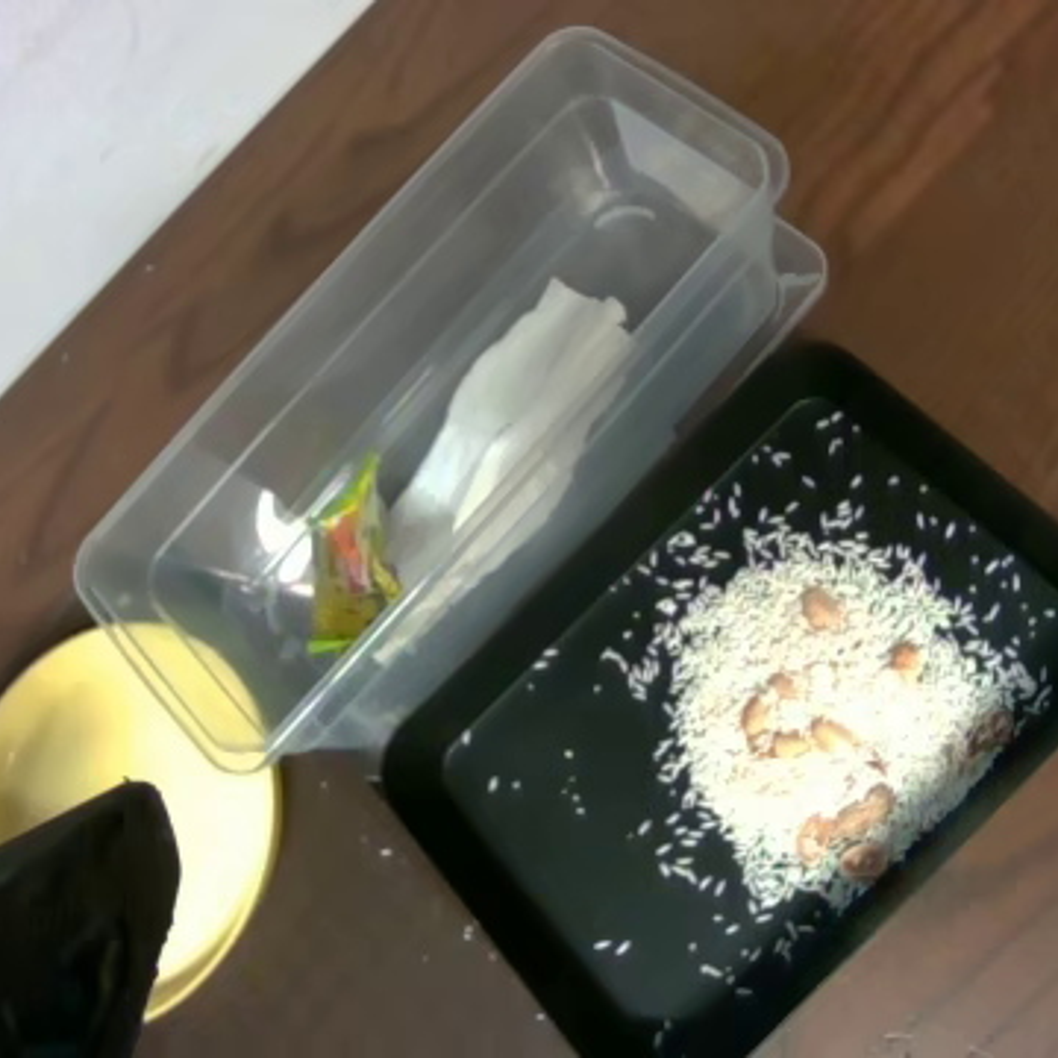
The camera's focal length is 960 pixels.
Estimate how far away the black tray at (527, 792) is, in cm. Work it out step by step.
Actual size ≈ 28.6 cm
Edges: (508, 957), (992, 473)
Apparent size = √((992 - 508)² + (957 - 473)²) = 684 px
Depth = focal length × actual size / apparent size = 960 × 28.6 / 684 = 40.1 cm
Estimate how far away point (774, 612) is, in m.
0.415
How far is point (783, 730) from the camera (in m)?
0.399
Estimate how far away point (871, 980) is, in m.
0.370
